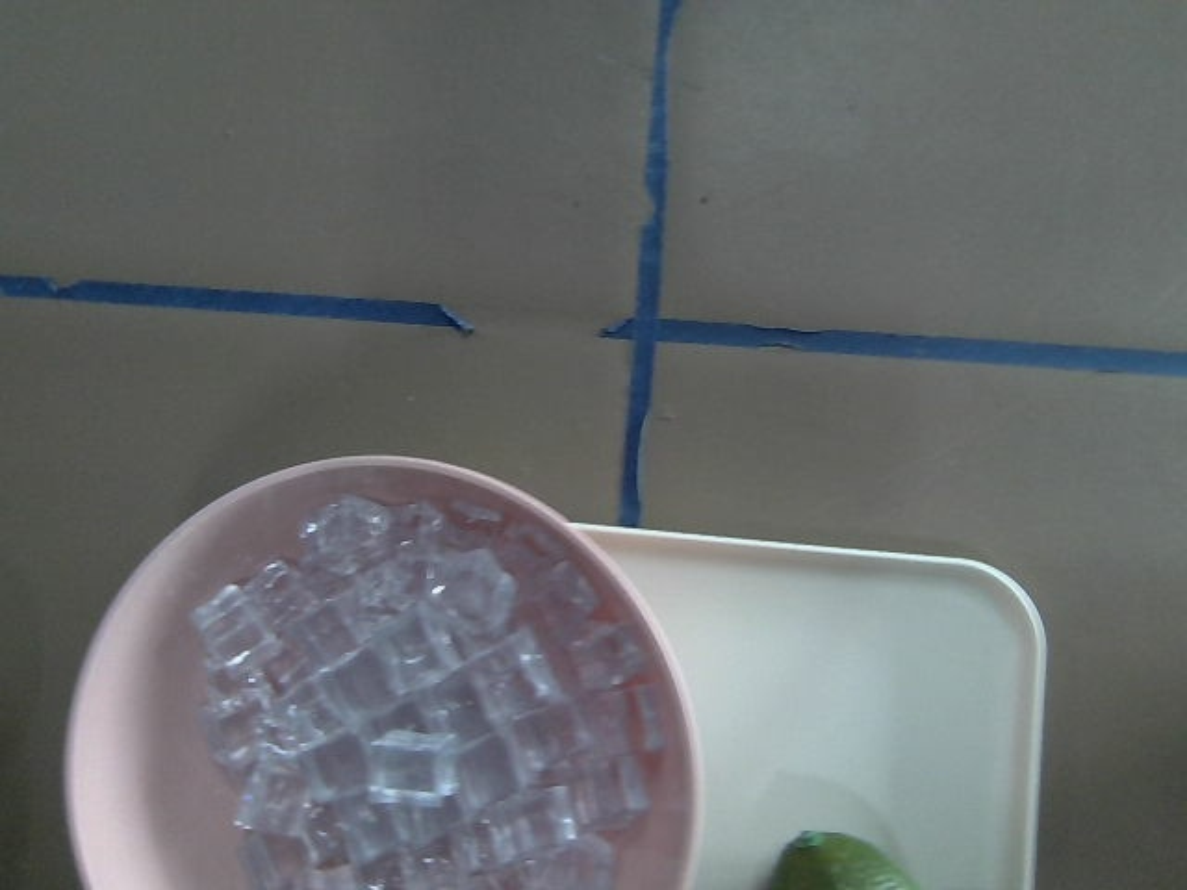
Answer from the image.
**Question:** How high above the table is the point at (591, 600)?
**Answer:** It's 6.4 centimetres up.

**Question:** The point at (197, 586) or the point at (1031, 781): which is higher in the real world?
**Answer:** It's the point at (197, 586).

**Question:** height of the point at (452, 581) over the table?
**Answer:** Its height is 6.0 centimetres.

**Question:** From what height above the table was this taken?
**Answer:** The camera is at 36.9 centimetres.

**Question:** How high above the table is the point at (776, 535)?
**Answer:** Its height is 0.0 centimetres.

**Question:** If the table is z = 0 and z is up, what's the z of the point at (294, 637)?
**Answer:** Its height is 5.8 centimetres.

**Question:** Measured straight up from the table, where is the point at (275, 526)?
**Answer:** It's 7.6 centimetres up.

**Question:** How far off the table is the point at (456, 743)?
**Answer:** Its height is 5.7 centimetres.

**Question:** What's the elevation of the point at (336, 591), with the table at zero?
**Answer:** It's 5.8 centimetres up.

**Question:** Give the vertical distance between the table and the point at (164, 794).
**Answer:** It's 6.6 centimetres up.

